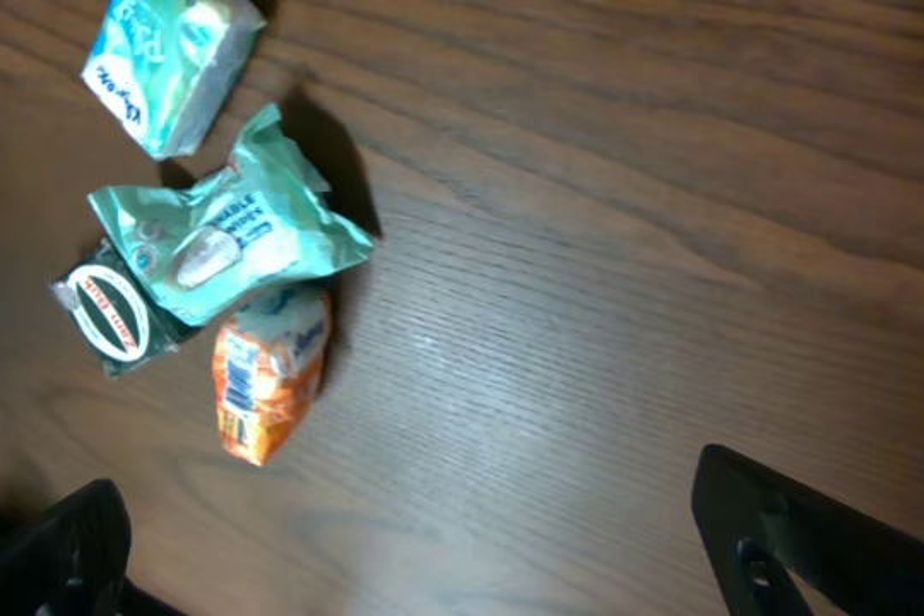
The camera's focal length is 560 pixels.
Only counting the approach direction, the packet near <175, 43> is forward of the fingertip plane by 0.15m.
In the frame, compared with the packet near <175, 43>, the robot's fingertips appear lower.
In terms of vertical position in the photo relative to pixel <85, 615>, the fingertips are further up.
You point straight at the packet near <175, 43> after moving 0.08m to the left and 0.07m up.
